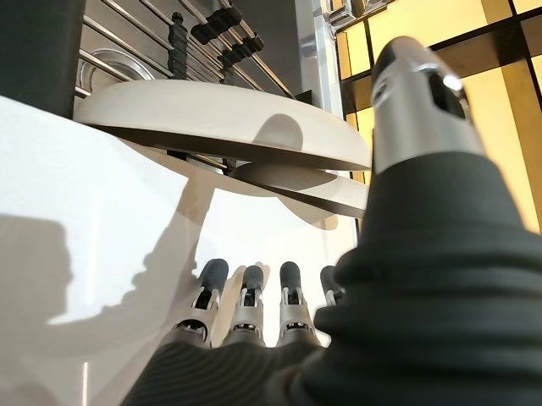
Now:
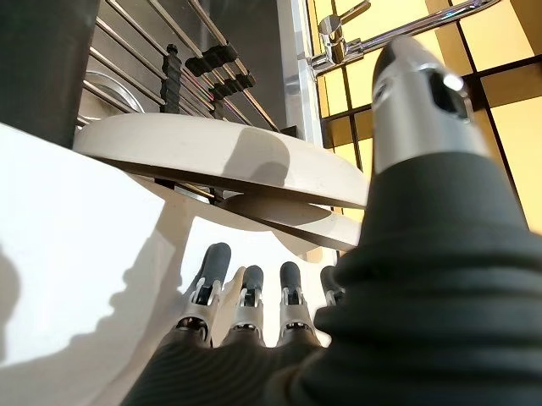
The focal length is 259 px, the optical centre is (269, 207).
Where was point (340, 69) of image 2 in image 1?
[361, 23]
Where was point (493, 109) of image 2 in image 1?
[533, 59]
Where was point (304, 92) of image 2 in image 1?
[321, 53]
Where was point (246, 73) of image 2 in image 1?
[253, 35]
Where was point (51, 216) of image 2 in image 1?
[56, 178]
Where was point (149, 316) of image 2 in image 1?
[154, 267]
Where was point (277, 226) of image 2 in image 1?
[285, 192]
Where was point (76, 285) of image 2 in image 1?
[84, 237]
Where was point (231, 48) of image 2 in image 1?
[235, 10]
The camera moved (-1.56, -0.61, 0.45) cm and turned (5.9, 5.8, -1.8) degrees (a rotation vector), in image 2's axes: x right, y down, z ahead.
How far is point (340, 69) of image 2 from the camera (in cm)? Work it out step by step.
Same point in image 1: (361, 23)
Lens distortion: small
Corrected for the turn = (361, 23) rotated by (-5.9, -5.8, 1.8) degrees = (332, 67)
Parallax in x = 332 − 340 = -8 px, too small to triangulate
Depth by eye ≈ 58.8 cm
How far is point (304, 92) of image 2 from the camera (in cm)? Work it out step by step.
Same point in image 1: (321, 53)
Lens distortion: small
Corrected for the turn = (321, 53) rotated by (-5.9, -5.8, 1.8) degrees = (296, 90)
Parallax in x = 296 − 304 = -8 px, too small to triangulate
Depth by eye ≈ 49.0 cm
